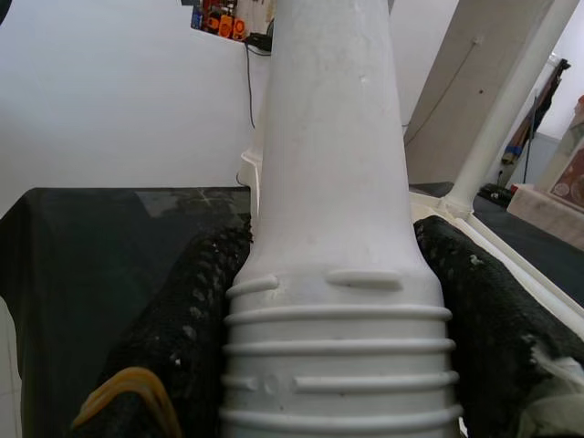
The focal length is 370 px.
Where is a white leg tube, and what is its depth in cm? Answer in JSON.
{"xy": [514, 93], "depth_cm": 50.7}
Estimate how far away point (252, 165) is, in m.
0.542
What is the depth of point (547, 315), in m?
0.060
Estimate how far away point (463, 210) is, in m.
0.600
